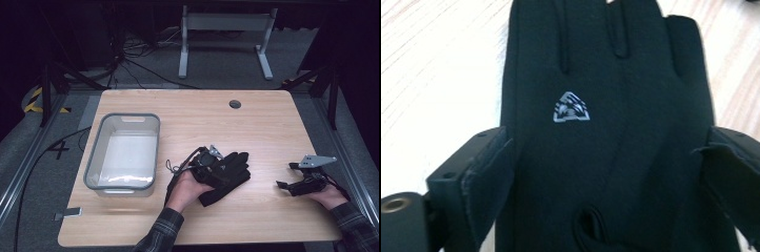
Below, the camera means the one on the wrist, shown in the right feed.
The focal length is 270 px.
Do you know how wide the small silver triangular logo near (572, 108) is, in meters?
0.015 meters

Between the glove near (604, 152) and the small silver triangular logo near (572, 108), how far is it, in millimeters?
28 millimeters

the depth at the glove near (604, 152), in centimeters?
12.3 centimeters

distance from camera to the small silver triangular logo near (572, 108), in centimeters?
13.2 centimeters

